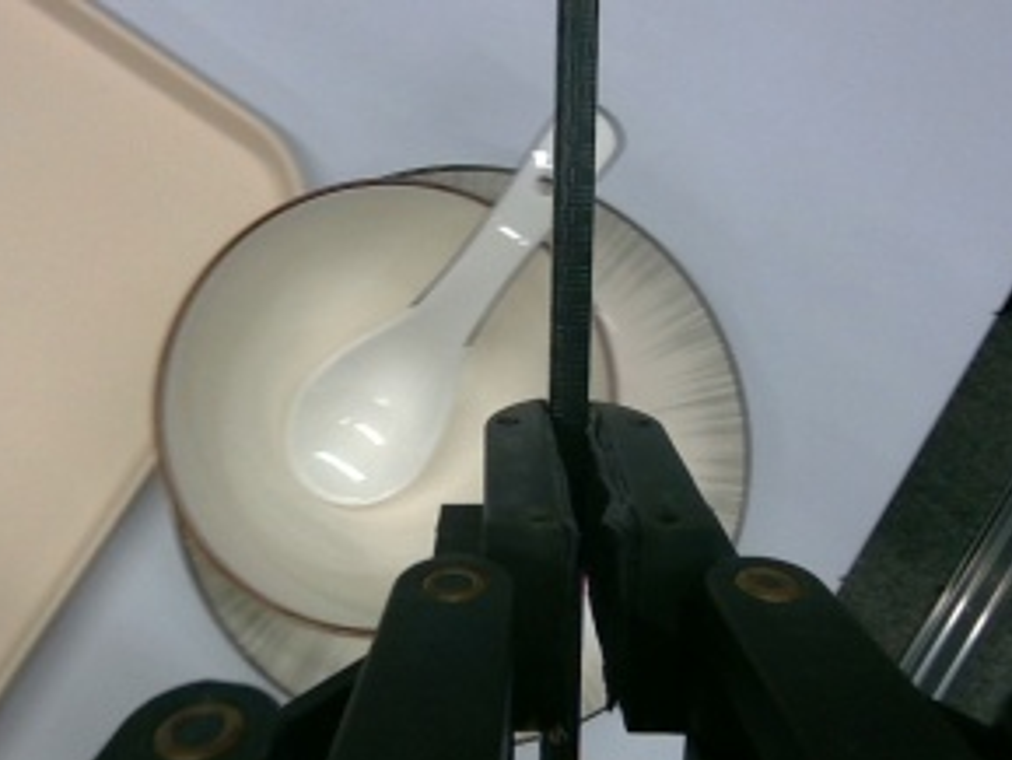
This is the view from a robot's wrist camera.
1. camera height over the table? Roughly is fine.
26 cm
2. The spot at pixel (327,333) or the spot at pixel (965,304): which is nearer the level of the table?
The spot at pixel (965,304)
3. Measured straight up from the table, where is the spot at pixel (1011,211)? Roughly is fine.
0 cm
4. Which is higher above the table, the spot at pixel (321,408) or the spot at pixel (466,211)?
The spot at pixel (466,211)
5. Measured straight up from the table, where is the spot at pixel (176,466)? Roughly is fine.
7 cm
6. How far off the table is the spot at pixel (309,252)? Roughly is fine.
6 cm
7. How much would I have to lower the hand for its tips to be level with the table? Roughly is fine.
15 cm
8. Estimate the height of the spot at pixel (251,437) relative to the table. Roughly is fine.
4 cm
